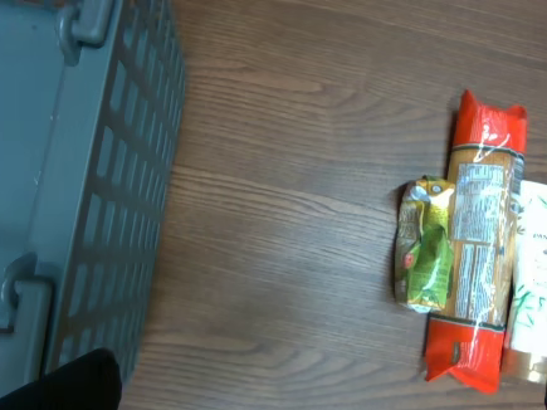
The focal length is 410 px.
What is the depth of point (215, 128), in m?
0.435
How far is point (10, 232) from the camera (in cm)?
38.5
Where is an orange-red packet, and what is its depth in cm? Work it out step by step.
Position in the image: (486, 164)
Edges: (460, 380), (494, 108)
Span in pixels = √((494 − 460)² + (380 − 108)²) = 274 px
Physical span ≈ 28.1 cm
Distance from the camera = focal length × physical span ÷ span in pixels = 410 × 28.1 ÷ 274 = 42.0 cm
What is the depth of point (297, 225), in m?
0.435
